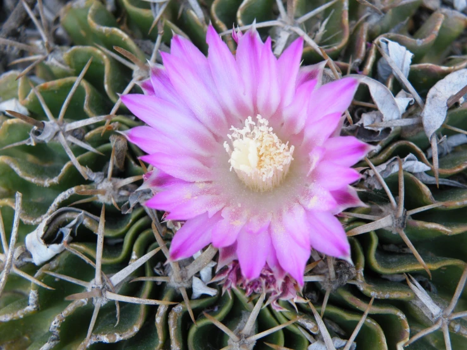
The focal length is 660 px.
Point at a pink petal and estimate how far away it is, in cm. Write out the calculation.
Position in the image: (227, 76)
Opposite edges: (208, 26), (242, 120)
Span in the image = sqrt((242 - 208)^2 + (120 - 26)^2) = 100 px
Real span ≈ 1.1 cm
Distance = focal length * real span / span in the image = 660 * 1.1 / 100 = 7.3 cm
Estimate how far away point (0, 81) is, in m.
0.089
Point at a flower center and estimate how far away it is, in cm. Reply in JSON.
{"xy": [258, 155], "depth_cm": 7.3}
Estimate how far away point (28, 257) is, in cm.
7.7
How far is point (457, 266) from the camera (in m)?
0.072
